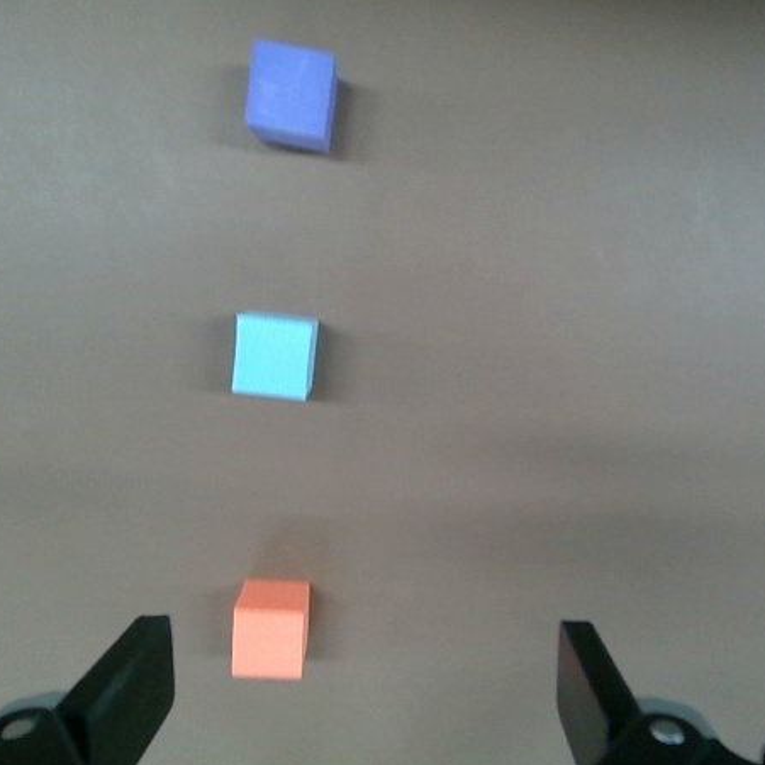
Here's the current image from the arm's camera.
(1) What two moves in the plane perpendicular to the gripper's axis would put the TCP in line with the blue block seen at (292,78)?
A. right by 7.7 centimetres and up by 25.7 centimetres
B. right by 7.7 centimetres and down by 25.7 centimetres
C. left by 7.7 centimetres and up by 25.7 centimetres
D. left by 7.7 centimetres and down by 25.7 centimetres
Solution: C.
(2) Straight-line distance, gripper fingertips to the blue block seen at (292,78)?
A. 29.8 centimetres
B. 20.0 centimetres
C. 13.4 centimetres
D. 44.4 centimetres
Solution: D.
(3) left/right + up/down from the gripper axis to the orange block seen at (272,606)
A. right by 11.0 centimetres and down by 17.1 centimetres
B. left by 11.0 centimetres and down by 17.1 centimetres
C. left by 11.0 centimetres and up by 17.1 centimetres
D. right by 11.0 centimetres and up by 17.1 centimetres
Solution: B.
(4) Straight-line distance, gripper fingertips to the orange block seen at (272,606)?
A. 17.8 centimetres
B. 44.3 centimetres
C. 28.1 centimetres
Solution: B.
